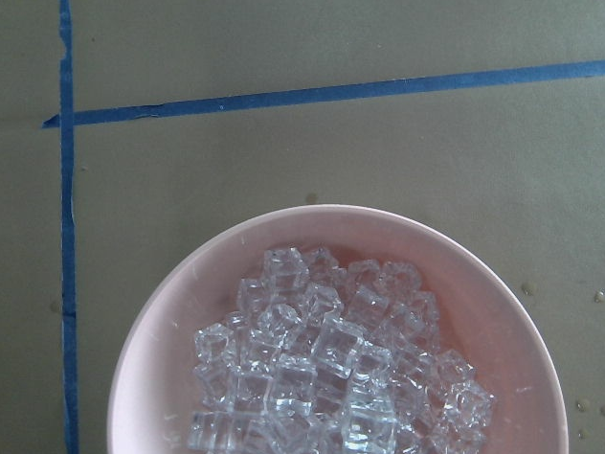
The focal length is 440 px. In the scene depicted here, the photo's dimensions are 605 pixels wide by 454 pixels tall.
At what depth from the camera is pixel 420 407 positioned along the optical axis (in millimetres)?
250

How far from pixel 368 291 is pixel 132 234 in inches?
6.74

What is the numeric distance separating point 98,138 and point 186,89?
0.07 metres

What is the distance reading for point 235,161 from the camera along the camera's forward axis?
311mm

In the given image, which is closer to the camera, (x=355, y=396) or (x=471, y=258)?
(x=471, y=258)

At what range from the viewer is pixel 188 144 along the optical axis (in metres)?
0.31

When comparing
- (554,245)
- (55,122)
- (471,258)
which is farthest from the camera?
(55,122)

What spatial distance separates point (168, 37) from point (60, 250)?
0.17 metres

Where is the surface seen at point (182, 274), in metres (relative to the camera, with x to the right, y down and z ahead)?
(-0.057, 0.022, 0.209)

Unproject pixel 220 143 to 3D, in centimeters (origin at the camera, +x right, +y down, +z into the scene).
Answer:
(-5.8, -5.9, 31.2)

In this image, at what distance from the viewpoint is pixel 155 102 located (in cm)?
31.8

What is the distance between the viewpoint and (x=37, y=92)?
1.067ft

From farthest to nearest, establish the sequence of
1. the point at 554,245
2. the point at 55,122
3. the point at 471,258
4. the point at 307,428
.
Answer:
the point at 55,122 > the point at 554,245 > the point at 307,428 > the point at 471,258

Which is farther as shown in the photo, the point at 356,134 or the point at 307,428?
the point at 356,134

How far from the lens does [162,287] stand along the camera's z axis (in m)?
0.21

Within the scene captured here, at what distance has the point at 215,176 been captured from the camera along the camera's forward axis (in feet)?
1.02

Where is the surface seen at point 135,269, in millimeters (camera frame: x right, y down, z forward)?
(-117, 30, 310)

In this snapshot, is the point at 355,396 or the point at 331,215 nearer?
the point at 331,215

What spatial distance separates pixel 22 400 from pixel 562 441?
1.090ft

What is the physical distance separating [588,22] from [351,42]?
16.1 centimetres

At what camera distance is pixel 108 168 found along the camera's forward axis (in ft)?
1.04

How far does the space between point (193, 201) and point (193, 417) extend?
5.49 inches

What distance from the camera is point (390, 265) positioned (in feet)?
0.84
